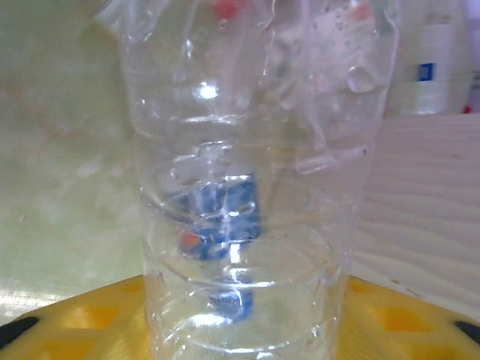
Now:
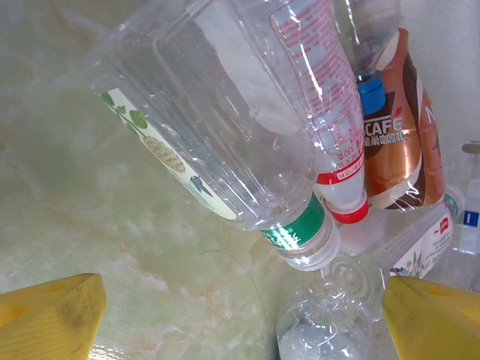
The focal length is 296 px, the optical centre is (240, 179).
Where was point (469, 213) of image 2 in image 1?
[426, 66]
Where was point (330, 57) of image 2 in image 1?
out of view
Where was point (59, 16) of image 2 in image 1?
out of view
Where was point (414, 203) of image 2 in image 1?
out of view
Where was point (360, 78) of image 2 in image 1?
out of view
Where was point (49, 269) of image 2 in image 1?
out of view
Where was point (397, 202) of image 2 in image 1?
out of view
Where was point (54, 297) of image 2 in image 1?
out of view
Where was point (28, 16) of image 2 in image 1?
out of view
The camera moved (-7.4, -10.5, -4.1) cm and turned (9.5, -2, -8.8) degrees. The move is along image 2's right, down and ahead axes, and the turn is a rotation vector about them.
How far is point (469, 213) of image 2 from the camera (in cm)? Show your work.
Match in image 1: (426, 66)
Lens distortion: small
Corrected for the turn = (426, 66) rotated by (-9.5, 2, 8.8) degrees = (444, 147)
Disparity in y = 147 - 213 = -66 px
Pixels from centre = 147 - 179 = -32 px
Depth = (focal length × move down - pixels from centre × move ahead) / disparity = (296 × (-10.5) - (-32) × (-4.1)) / (-66) = (-3108 - 131.2) / (-66) = -3239.2 / (-66) = 49.1 cm
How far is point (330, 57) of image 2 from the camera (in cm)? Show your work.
Match in image 1: out of view, so can't triangulate
Depth by eye ≈ 13.6 cm
